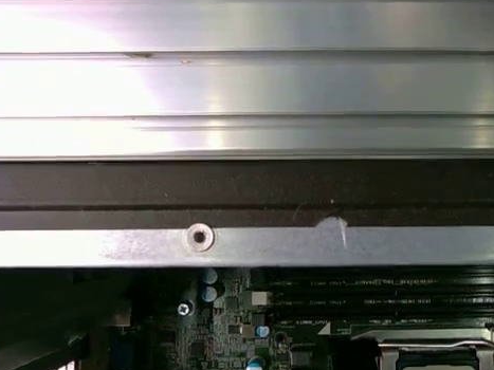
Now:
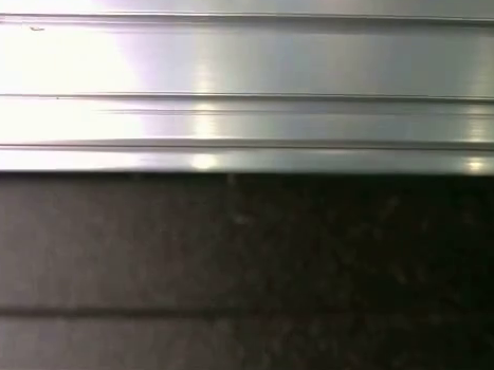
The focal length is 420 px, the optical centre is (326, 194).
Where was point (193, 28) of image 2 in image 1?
[315, 59]
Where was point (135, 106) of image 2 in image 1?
[269, 123]
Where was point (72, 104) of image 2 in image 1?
[218, 122]
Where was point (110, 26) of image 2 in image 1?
[249, 59]
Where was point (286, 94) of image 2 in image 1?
[391, 112]
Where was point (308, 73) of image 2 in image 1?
[409, 95]
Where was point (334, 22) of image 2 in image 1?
[429, 54]
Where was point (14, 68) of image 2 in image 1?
[172, 94]
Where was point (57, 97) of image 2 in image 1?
[206, 117]
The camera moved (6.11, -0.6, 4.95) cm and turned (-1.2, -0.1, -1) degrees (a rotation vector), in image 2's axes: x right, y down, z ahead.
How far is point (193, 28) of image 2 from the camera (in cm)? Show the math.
In image 1: (315, 59)
Lens distortion: small
With the camera's turn undone = (315, 59) rotated by (1.2, 0.1, 1) degrees = (318, 49)
Parallax in x = 318 − 193 = 125 px
Pixels from centre = 318 − 326 = -8 px
Depth = (focal length × move right − pixels from centre × move ahead) ÷ parallax = (420 × 6.11 − (-8) × 4.95) ÷ 125 = (2566.2 − (-39.6)) ÷ 125 = 2605.8 ÷ 125 = 20.8 cm
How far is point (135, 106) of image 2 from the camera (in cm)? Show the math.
In image 1: (269, 123)
Lens distortion: small
With the camera's turn undone = (269, 123) rotated by (1.2, 0.1, 1) degrees = (271, 113)
Parallax in x = 271 − 135 = 136 px
Pixels from centre = 271 − 326 = -55 px
Depth = (focal length × move right − pixels from centre × move ahead) ÷ parallax = (420 × 6.11 − (-55) × 4.95) ÷ 136 = (2566.2 − (-272.25)) ÷ 136 = 2838.45 ÷ 136 = 20.9 cm
